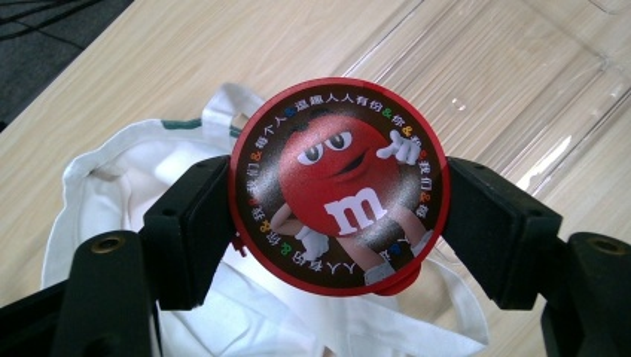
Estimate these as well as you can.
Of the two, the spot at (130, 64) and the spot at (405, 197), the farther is the spot at (130, 64).
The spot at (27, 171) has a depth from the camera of 35.1 cm.
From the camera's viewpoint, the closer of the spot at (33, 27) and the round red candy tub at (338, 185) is the round red candy tub at (338, 185).
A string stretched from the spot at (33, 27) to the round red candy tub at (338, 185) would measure 155.9 cm.
